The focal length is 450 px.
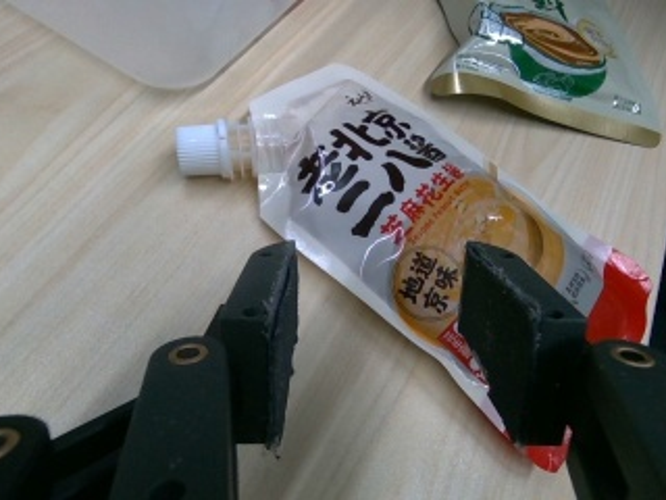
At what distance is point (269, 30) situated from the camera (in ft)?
0.685

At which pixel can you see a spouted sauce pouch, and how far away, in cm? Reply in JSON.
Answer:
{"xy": [400, 198], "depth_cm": 15.6}

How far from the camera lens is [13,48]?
0.585ft

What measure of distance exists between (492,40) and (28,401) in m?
0.221

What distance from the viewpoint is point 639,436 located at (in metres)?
0.052

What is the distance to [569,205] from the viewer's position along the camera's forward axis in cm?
19.5

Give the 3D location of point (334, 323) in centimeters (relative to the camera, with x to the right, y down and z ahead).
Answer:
(0.0, 2.5, 15.3)

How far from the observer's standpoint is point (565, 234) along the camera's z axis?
174mm

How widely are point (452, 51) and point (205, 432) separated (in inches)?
8.79

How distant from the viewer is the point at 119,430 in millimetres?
66

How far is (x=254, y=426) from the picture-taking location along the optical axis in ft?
0.244

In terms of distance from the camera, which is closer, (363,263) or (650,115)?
(363,263)

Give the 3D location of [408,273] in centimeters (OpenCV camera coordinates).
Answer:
(2.5, 0.8, 14.8)

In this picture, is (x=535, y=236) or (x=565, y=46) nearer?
(x=535, y=236)

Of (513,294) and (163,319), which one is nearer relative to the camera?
(513,294)

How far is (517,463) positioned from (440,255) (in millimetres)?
71

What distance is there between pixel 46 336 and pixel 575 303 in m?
0.168

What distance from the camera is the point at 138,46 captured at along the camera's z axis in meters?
0.180
